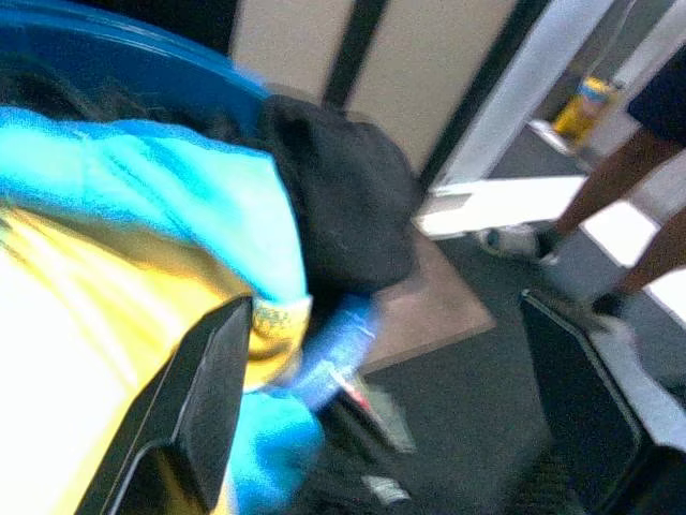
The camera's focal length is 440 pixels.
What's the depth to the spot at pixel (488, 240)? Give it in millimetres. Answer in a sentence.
It's 1259 mm away.
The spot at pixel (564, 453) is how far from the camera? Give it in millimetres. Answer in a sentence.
I'd estimate 87 mm.
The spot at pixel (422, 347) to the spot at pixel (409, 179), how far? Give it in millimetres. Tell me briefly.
Roughly 697 mm.
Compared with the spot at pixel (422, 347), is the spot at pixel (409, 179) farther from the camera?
No
